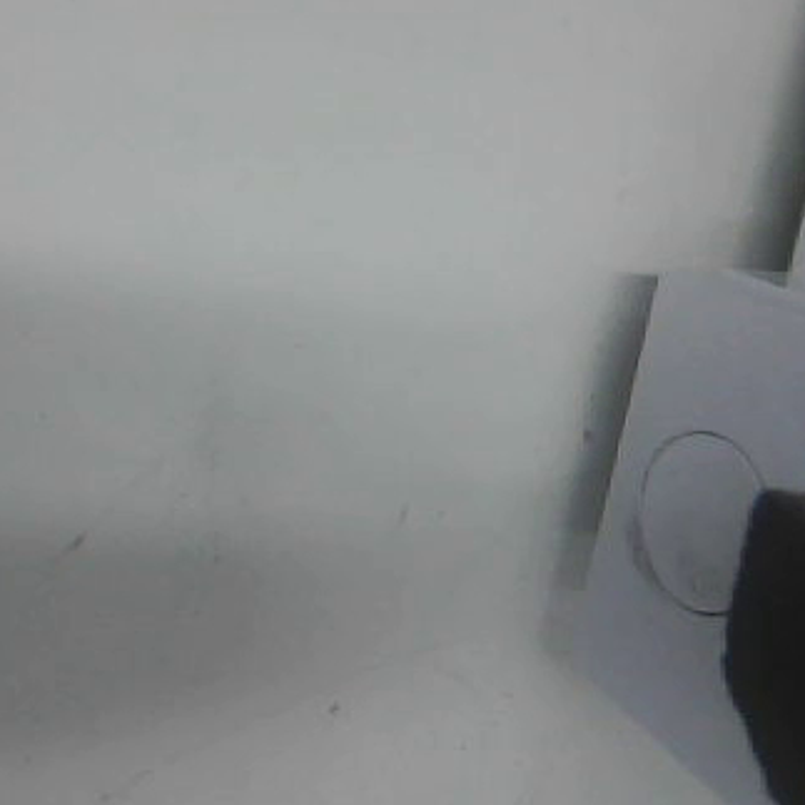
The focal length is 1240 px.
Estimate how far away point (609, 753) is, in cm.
32.0
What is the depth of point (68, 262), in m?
0.242
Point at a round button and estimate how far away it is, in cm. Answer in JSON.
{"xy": [699, 484], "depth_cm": 25.2}
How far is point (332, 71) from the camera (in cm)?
25.2
